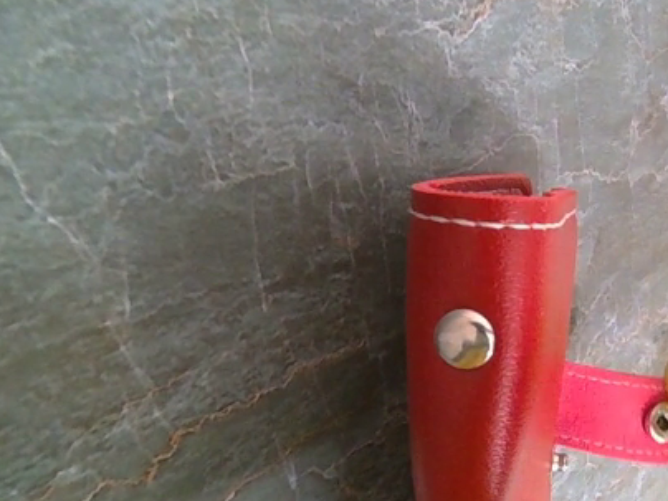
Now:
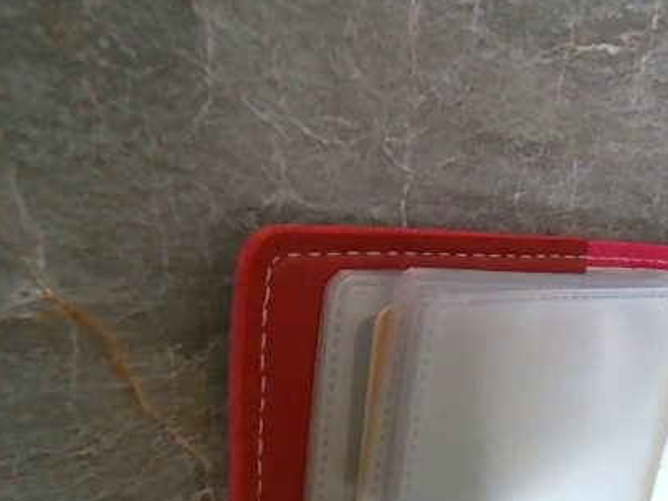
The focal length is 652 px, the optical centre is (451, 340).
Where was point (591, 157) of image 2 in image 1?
[262, 36]
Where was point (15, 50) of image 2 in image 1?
out of view
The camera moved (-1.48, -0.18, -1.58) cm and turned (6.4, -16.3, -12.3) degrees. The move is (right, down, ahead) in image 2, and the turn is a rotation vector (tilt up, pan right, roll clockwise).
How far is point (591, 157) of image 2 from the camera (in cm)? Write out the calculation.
Match in image 1: (262, 36)
Lens distortion: small
With the camera's turn undone = (262, 36) rotated by (-6.4, 16.3, 12.3) degrees = (511, 116)
Disparity in x = 511 - 591 = -80 px
Pixels from centre = 511 - 451 = 60 px
Depth = (focal length * move right - pixels from centre * move ahead) / disparity = (652 * (-1.48) - 60 * (-1.58)) / (-80) = (-964.96 - (-94.8)) / (-80) = -870.16 / (-80) = 10.9 cm
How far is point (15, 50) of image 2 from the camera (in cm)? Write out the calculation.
Match in image 1: out of view, so can't triangulate
Depth ≈ 6.7 cm
